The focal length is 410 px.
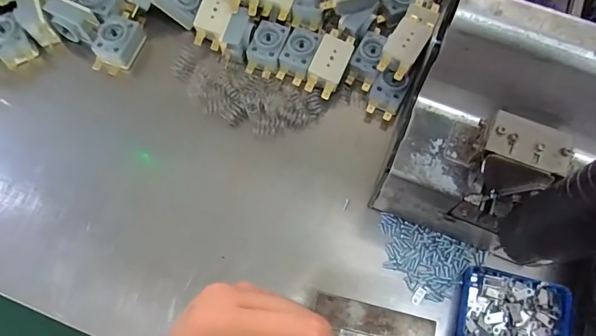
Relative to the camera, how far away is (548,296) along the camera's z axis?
10.64 inches

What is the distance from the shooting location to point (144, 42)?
37.4 centimetres

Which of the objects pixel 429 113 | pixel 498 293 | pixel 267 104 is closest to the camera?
pixel 429 113

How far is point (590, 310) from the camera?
242mm

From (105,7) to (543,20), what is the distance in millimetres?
335

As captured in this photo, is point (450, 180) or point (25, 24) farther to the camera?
point (25, 24)

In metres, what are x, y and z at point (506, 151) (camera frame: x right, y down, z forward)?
(0.111, -0.009, 0.212)

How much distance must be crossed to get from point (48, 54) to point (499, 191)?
37.6 cm

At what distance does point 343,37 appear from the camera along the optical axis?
34.8cm

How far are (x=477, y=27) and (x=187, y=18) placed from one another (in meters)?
0.251

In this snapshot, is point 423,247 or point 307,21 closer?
point 423,247

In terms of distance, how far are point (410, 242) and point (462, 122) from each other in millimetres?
98

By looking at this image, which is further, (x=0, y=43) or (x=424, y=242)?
(x=0, y=43)

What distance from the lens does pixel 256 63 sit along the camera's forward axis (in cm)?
34.9

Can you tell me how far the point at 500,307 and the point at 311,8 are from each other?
278mm

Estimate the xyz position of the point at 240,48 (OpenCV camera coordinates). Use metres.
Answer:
(-0.046, -0.097, 0.347)

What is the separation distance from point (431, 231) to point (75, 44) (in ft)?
1.131

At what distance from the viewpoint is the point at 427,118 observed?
0.246 meters

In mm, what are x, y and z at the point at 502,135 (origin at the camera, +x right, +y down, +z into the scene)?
(109, -17, 214)

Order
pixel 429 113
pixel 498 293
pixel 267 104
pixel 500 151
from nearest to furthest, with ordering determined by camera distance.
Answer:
1. pixel 500 151
2. pixel 429 113
3. pixel 498 293
4. pixel 267 104

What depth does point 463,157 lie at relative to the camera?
0.770ft

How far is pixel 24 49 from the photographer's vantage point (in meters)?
0.360

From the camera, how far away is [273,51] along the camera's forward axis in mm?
343
